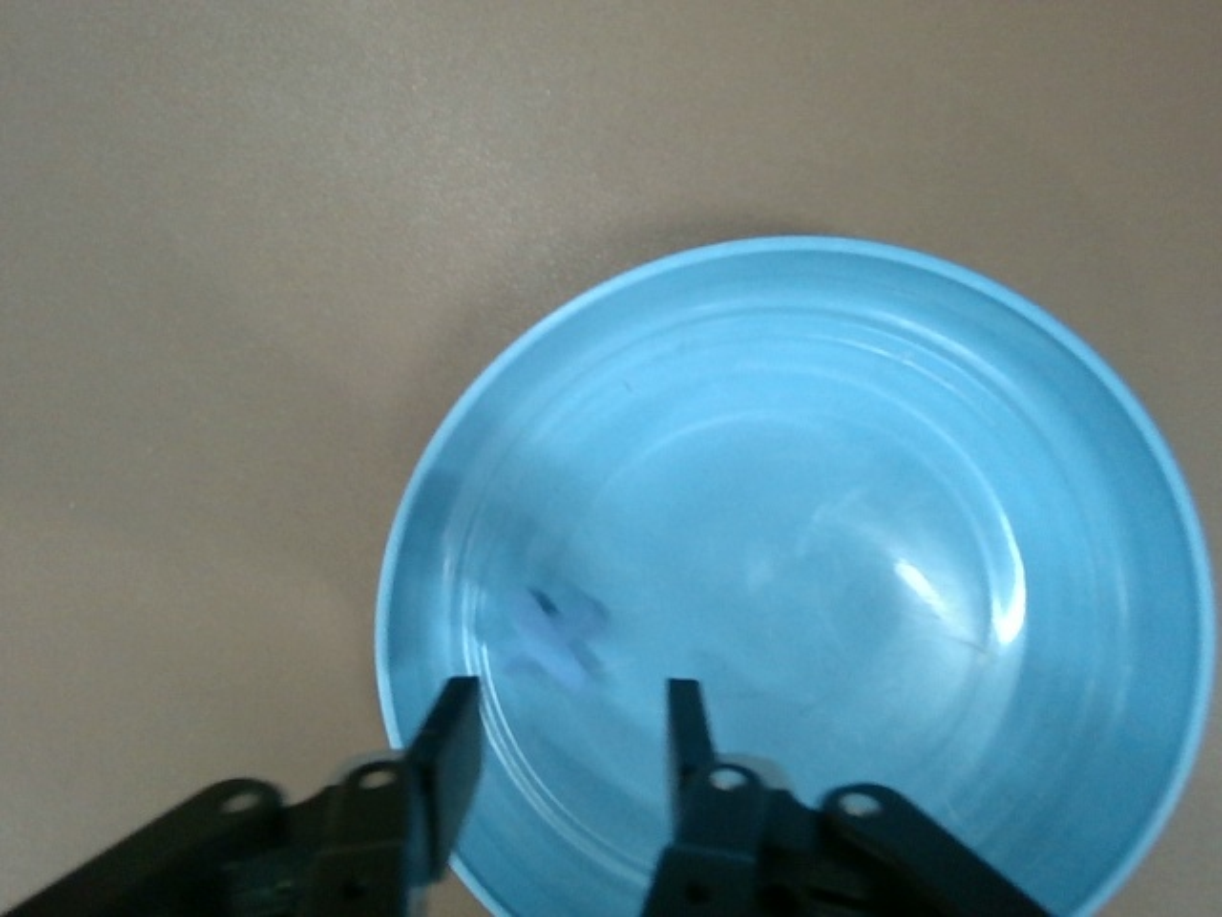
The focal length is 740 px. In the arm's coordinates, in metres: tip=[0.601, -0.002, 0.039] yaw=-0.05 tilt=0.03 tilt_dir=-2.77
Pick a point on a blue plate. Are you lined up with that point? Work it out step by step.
Blue plate: at (821, 478)
Where the gripper would land: (583, 679)
Error right in the image ≈ 0.063 m
Error up in the image ≈ 0.054 m
Image right, in the arm's axes = (cos(yaw), sin(yaw)) = (cos(-0.05), sin(-0.05)) = (0.999, -0.050)
Image up, in the arm's axes = (-sin(yaw), cos(yaw)) = (0.050, 0.999)
Move = error right · image right + error up · image up = 0.063 · (0.999, -0.050) + 0.054 · (0.050, 0.999) = (0.066, 0.051) m
New position = tip + move = (0.601, -0.002) + (0.066, 0.051) = (0.667, 0.049) m
Distance to move = √(0.066² + 0.051²) = 0.083 m
Lined up (within 0.02 m)? 0.083 ≥ 0.02, so no
